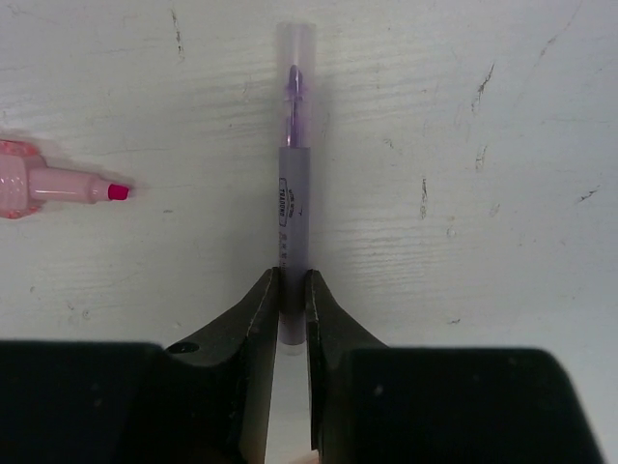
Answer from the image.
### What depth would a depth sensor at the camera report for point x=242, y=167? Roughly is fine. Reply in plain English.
The range from the camera to point x=242, y=167 is 138 millimeters.

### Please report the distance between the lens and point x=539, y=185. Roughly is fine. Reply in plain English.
The distance from the camera to point x=539, y=185 comes out to 143 millimeters.

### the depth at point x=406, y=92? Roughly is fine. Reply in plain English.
Point x=406, y=92 lies at roughly 132 millimeters from the camera.

